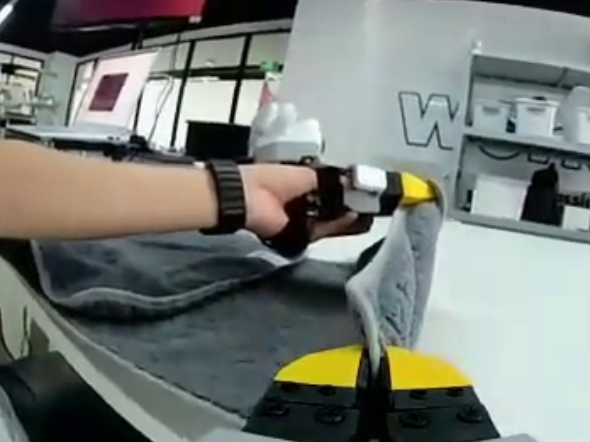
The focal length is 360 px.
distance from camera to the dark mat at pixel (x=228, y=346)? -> about 22.8 centimeters
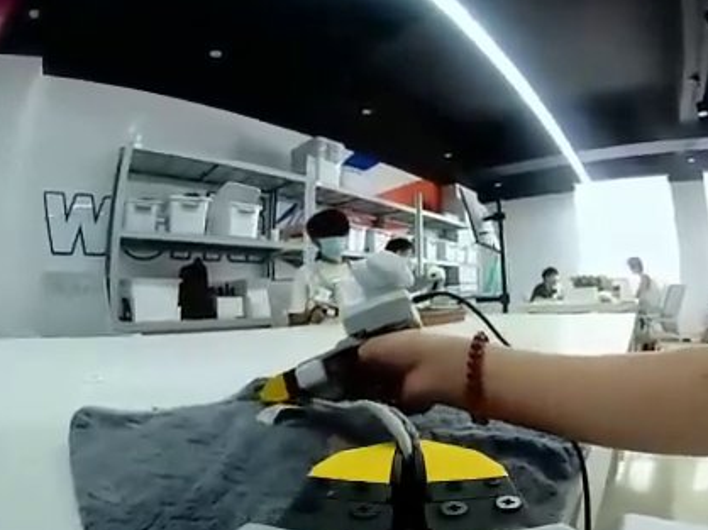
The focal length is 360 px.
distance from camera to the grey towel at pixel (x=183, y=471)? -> about 19.6 centimeters
